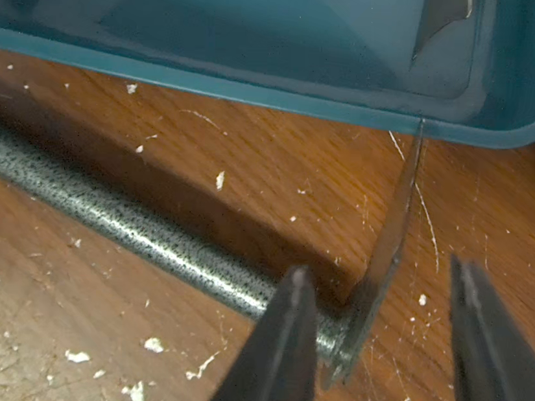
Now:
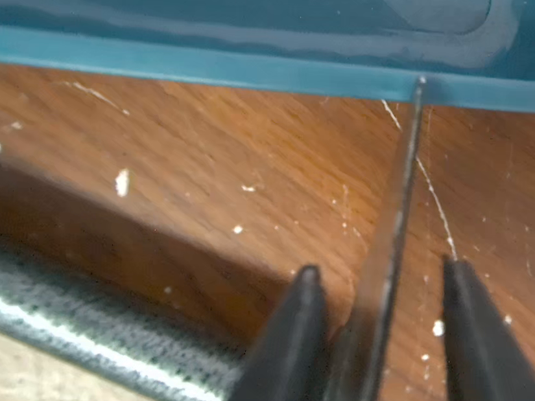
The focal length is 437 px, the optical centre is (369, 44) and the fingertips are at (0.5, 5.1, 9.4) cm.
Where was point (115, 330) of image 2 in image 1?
[221, 266]
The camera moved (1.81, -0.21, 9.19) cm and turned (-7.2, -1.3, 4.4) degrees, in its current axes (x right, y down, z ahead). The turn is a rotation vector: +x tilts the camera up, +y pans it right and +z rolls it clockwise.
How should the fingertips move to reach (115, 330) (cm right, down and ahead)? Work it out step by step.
Same point in image 1: (221, 266)
Lens distortion: small
With the camera's turn undone = (221, 266) rotated by (7.2, 1.3, -4.4) degrees = (254, 209)
Shift in x = 254 − 115 = 139 px
Pixels from centre = 254 − 369 = -115 px
Depth = (focal length × move right − pixels from centre × move ahead) ÷ shift = (437 × 1.81 − (-115) × 9.19) ÷ 139 = (790.97 − (-1056.85)) ÷ 139 = 1847.82 ÷ 139 = 13.3 cm
Right of the camera ≈ -7.8 cm
Down from the camera ≈ 8.2 cm
From the fingertips = (right, down, depth) − fingertips = (-7.8, 8.2, 13.3) − (0.5, 5.1, 9.4) = (-8.3, 3.1, 3.9) cm
Between the fingers? no
